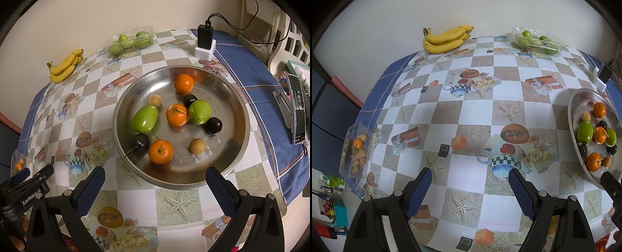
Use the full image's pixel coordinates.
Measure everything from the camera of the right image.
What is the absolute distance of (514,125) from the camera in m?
0.213

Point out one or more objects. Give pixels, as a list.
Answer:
- clear plastic box [357,150]

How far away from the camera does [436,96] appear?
0.289 m

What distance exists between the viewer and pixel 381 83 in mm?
451

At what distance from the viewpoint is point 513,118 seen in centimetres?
21.9

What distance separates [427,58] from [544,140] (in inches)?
19.91

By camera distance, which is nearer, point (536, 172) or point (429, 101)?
point (536, 172)

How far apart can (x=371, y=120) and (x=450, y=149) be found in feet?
1.228

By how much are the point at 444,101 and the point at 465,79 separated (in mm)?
82

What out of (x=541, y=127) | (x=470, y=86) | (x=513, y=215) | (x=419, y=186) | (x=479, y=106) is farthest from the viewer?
(x=470, y=86)

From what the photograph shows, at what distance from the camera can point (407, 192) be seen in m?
0.072

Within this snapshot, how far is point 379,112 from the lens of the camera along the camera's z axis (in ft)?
1.121

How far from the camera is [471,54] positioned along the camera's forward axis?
329mm

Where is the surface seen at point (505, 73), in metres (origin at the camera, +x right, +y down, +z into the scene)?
(0.094, -0.162, 0.266)

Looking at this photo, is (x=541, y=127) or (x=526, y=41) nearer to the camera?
(x=541, y=127)

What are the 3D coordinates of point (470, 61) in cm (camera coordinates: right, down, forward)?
(0.3, -23.3, 31.5)

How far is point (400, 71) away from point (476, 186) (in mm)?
558

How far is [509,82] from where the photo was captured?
25.2cm
